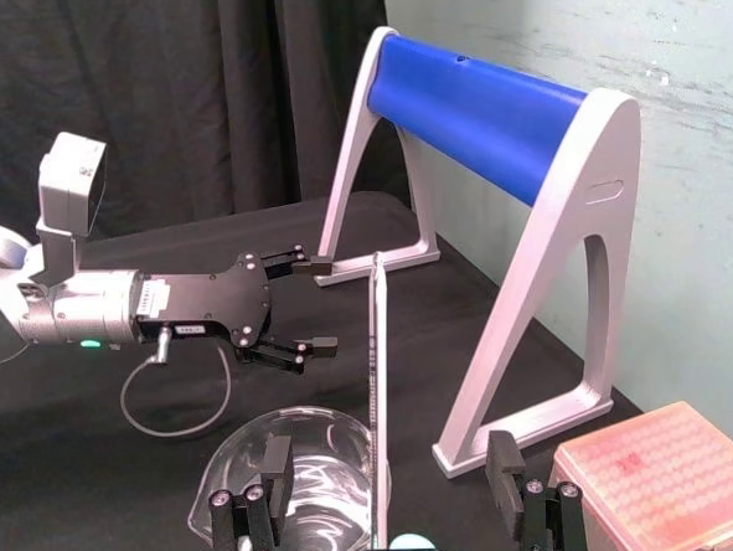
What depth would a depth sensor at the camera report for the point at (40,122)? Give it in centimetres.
112.6 cm
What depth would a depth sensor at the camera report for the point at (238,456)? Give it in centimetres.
26.1 cm
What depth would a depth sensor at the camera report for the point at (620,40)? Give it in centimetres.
65.4 cm
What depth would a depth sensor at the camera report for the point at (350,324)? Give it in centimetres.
53.3 cm
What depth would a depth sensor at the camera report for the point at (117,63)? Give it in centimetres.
106.4 cm
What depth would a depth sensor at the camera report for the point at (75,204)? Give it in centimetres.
25.3 cm
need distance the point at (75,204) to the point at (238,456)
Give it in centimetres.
15.9 cm
